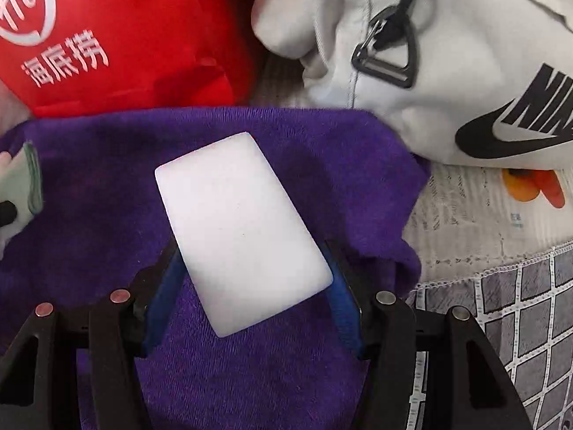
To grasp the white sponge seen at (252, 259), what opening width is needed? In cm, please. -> 4.8 centimetres.
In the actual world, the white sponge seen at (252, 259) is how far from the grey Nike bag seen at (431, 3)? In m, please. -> 0.133 metres.
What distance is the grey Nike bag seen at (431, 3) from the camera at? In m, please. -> 0.081 metres.
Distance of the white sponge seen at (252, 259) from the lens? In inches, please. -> 3.9 inches.
